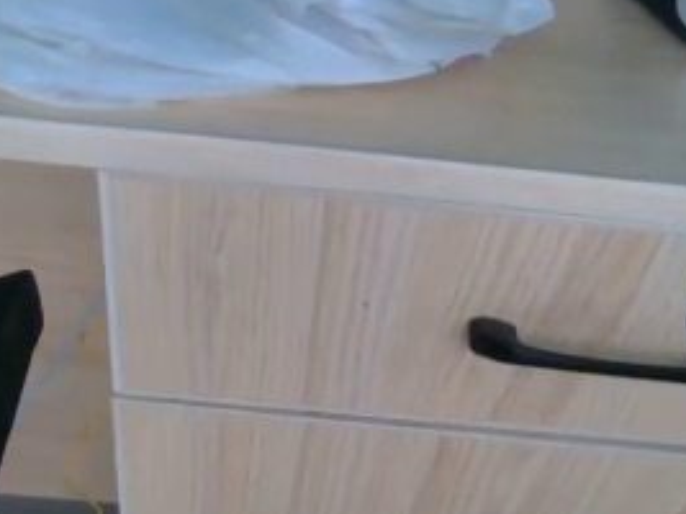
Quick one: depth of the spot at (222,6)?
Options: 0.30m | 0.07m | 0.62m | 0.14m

0.30m

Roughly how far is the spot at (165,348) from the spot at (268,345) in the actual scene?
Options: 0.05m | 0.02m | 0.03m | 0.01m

0.05m

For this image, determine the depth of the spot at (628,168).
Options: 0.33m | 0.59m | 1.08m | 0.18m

0.33m

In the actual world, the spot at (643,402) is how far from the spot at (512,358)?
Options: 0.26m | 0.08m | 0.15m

0.08m

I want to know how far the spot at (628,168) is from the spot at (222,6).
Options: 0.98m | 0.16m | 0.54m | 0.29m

0.16m

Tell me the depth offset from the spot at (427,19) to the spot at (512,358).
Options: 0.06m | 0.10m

0.06m

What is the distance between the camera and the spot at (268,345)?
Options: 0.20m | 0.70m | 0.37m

0.37m

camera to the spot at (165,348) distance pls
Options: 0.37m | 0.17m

0.37m

